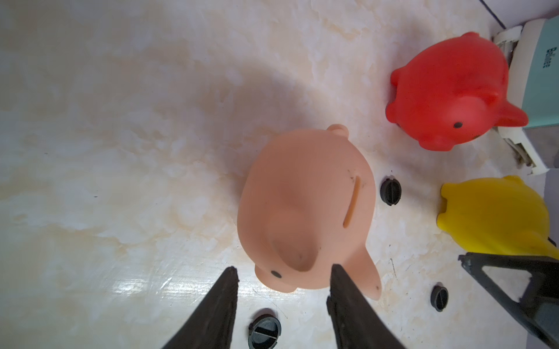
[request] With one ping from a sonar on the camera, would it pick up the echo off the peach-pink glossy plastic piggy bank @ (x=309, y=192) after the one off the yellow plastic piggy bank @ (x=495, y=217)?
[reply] No.
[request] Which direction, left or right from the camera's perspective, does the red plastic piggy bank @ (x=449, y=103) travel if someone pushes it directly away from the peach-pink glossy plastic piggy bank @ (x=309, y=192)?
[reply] Right.
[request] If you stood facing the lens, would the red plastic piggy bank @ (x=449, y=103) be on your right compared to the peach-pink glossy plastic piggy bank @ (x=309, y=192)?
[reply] No.
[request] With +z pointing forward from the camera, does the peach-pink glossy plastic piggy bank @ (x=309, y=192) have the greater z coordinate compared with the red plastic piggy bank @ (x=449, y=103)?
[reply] No.
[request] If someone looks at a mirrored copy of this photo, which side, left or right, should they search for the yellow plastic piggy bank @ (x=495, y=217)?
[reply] Left.
